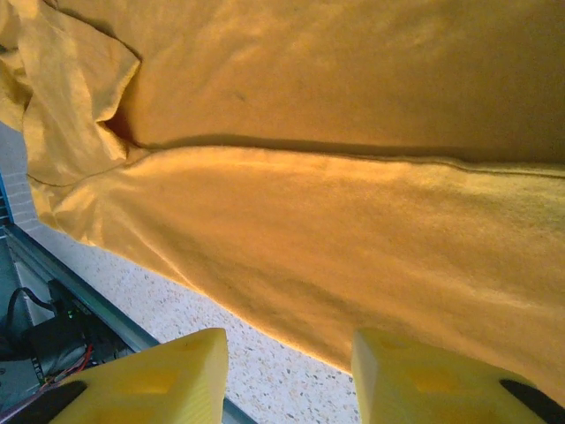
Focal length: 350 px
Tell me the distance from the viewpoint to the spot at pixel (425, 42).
11.5 cm or so.
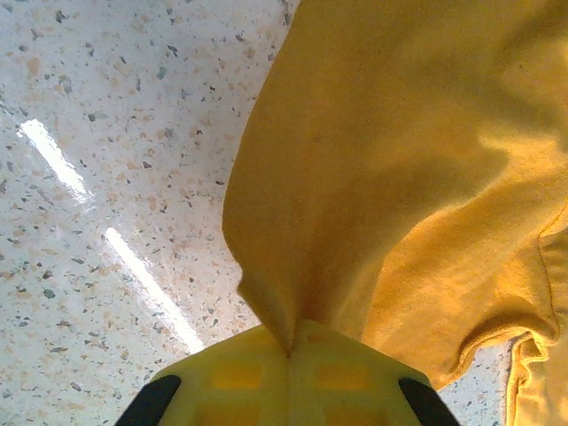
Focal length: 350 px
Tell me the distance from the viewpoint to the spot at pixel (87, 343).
12.5 cm or so.
